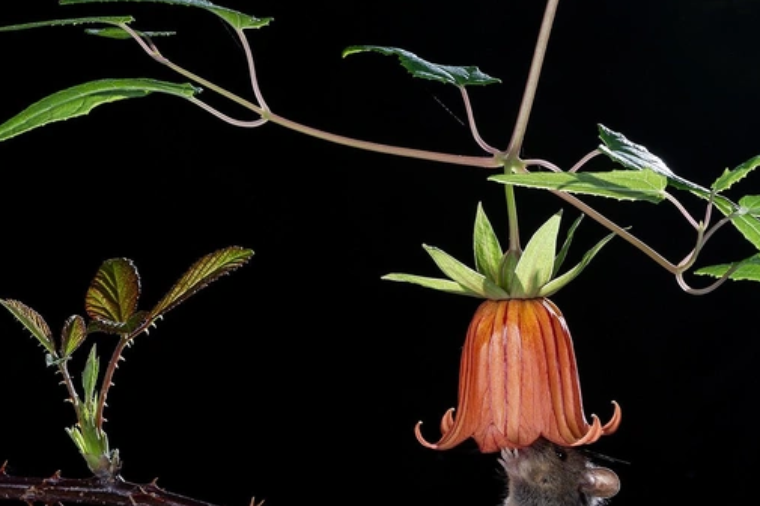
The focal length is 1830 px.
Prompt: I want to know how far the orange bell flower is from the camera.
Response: 535 mm

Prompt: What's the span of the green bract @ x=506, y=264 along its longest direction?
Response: 68 mm

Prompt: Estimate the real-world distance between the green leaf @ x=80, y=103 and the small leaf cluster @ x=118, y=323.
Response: 80 mm

